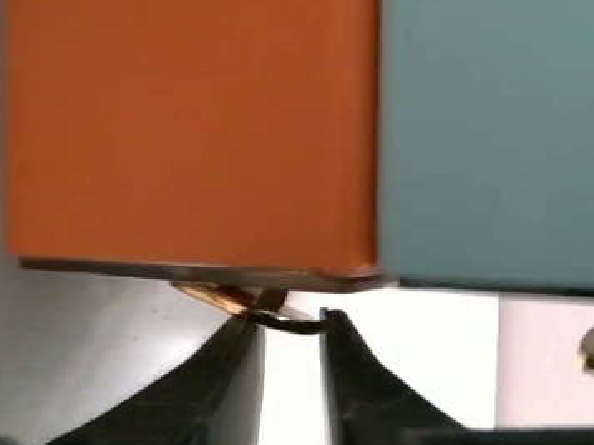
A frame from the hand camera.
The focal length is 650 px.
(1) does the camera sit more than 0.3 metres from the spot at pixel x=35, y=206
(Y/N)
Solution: N.
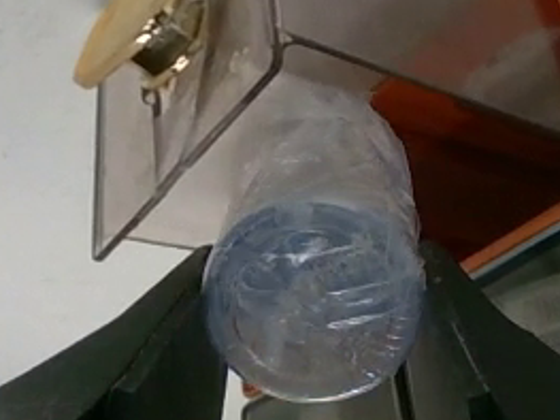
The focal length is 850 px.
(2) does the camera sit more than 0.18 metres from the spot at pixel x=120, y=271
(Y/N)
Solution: Y.
